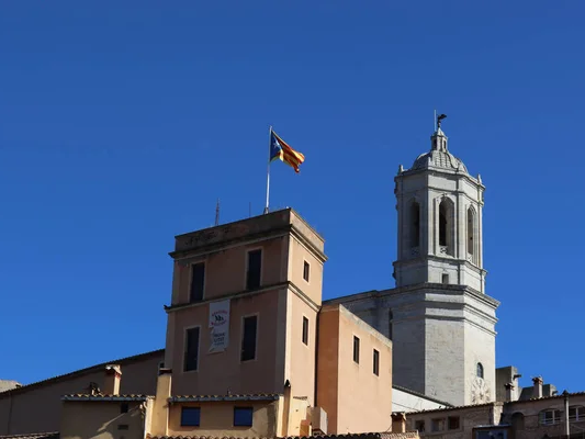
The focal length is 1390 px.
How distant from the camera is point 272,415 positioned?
4966cm

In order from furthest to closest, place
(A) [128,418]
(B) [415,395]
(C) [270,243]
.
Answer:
(B) [415,395] > (C) [270,243] > (A) [128,418]

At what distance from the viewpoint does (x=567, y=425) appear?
59302 mm

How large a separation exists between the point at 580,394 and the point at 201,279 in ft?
57.1

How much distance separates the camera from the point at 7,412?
66361 mm

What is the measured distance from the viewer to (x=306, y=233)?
60.1 meters

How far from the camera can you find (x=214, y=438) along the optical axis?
4914 cm

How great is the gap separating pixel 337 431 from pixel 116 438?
35.4 feet

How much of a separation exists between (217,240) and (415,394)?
2108cm

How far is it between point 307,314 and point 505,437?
1101 cm

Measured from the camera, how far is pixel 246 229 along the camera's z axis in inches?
2353

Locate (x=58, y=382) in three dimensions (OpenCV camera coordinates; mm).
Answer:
(-10954, 7637, 65227)

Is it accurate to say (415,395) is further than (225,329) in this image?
Yes

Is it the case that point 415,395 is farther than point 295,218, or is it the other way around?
point 415,395

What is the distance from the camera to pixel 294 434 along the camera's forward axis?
166 feet

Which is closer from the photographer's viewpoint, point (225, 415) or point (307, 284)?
point (225, 415)

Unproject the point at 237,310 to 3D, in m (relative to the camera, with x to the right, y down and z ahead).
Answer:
(-2.30, 3.80, 58.41)

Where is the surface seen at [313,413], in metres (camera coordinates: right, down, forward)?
(0.84, 7.76, 55.72)

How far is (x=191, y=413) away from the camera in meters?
50.6

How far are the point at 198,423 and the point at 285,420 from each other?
3187mm

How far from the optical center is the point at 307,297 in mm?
59248

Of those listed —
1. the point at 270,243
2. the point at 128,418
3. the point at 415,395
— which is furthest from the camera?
the point at 415,395

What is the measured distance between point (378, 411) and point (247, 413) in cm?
1328
